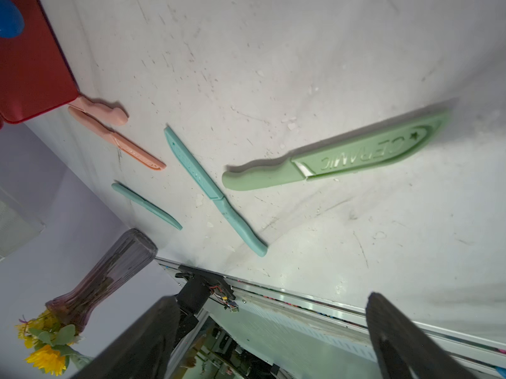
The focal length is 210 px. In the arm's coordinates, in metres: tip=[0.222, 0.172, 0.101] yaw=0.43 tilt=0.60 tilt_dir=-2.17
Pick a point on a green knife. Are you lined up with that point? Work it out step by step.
Green knife: pixel (330, 160)
Spot straight below the gripper: (334, 182)
Gap right in the image ~ -0.006 m
Gap up in the image ~ 0.019 m
Image right, in the arm's axes = (cos(yaw), sin(yaw)) = (cos(0.43), sin(0.43)) = (0.909, 0.417)
Image up, in the arm's axes = (-sin(yaw), cos(yaw)) = (-0.417, 0.909)
Move = gap right * image right + gap up * image up = -0.006 * (0.909, 0.417) + 0.019 * (-0.417, 0.909) = (-0.013, 0.015) m
Goal = tip + move = (0.222, 0.172) + (-0.013, 0.015) = (0.209, 0.187) m
Distance to move = sqrt((-0.013)**2 + 0.015**2) = 0.01985 m
Lined up (within 0.02 m)? 0.01985 < 0.02, so yes
